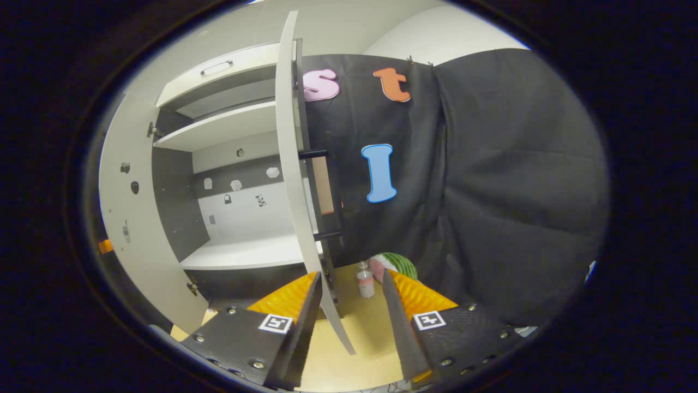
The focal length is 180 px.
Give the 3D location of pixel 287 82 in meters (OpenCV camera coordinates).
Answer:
(-0.059, -0.126, 0.120)

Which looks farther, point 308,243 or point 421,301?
point 308,243

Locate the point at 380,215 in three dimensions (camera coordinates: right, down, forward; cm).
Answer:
(14.1, 7.8, 78.9)

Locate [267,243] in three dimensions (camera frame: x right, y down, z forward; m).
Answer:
(-0.267, 0.155, 0.504)

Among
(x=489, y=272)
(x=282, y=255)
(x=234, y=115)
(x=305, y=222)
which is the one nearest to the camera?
(x=305, y=222)

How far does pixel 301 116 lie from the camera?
0.325 meters

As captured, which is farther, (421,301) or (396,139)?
(396,139)

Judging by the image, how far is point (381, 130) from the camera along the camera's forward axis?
2.268 feet

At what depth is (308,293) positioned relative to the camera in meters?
0.104

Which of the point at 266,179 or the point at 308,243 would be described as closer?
the point at 308,243

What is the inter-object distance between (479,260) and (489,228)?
0.182 meters

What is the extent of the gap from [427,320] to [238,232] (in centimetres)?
66.4

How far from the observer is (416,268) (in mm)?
902

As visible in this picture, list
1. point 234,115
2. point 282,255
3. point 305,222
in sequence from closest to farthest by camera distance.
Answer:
1. point 305,222
2. point 234,115
3. point 282,255

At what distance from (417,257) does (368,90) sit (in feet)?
3.285

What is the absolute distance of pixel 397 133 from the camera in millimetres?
701

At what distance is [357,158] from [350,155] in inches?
1.28

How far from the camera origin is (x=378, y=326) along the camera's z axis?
1.622 feet

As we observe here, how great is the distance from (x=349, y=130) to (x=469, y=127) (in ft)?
1.737

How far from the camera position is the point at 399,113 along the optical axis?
683 millimetres

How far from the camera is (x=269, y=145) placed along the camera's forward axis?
51.7 centimetres

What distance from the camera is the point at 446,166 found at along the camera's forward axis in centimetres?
73.1

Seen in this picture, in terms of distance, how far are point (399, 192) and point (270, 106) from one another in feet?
2.099
